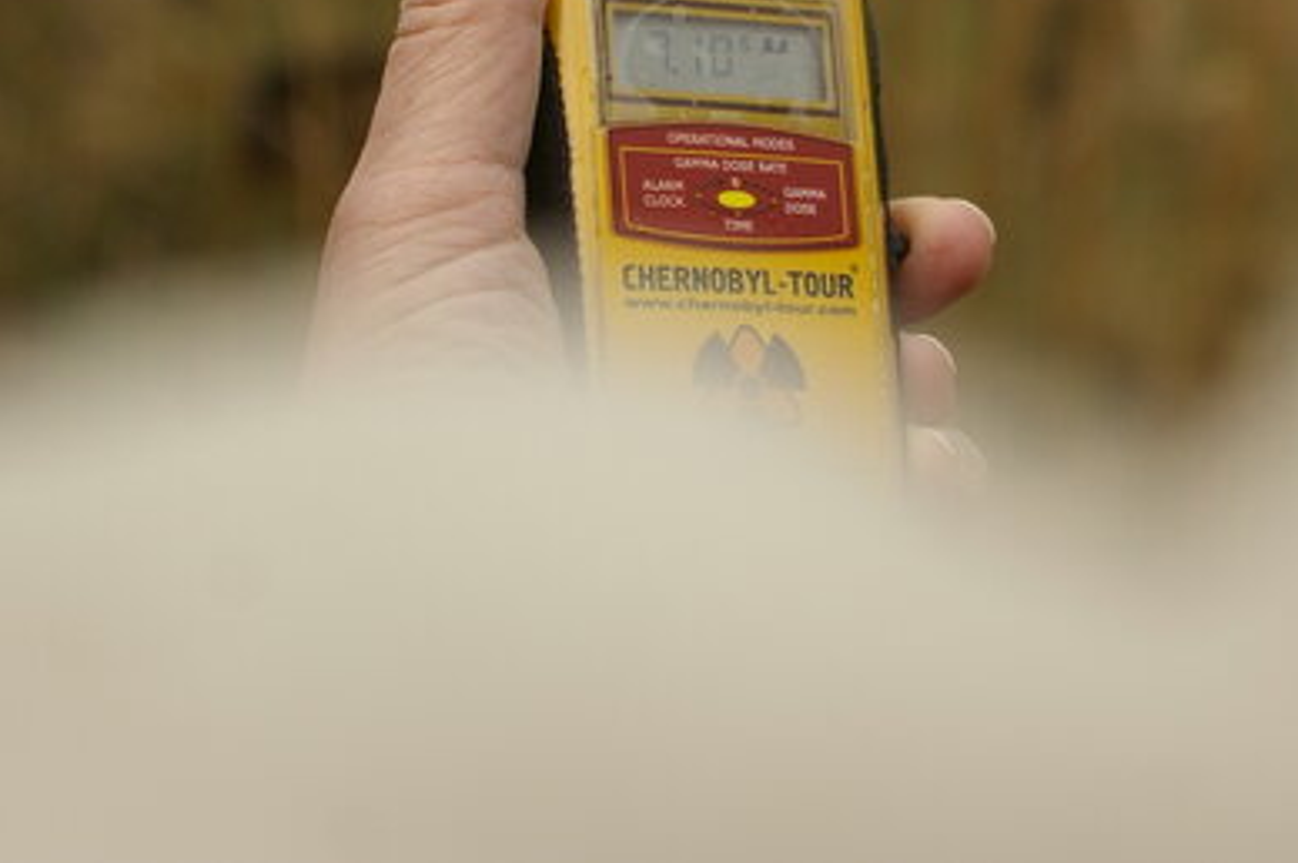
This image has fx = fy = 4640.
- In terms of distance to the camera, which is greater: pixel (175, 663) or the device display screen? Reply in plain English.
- The device display screen, I'd say.
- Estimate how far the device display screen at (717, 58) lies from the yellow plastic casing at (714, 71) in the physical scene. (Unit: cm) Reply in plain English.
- Straight line: 0.2 cm.
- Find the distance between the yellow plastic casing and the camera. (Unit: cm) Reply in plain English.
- Its depth is about 73.2 cm.
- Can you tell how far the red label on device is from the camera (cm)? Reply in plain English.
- The depth is 72.6 cm.
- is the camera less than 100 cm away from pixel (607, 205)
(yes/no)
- Yes
